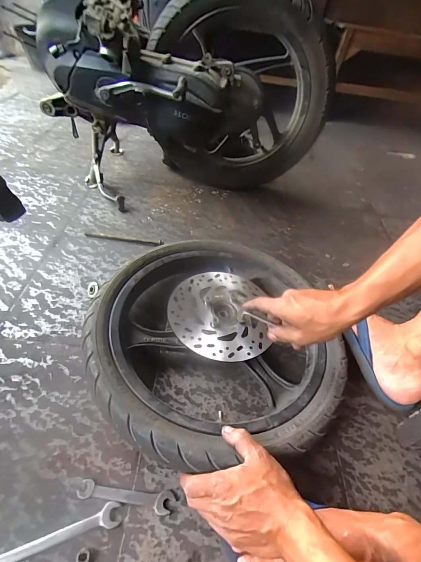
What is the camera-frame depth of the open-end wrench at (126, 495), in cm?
40.1
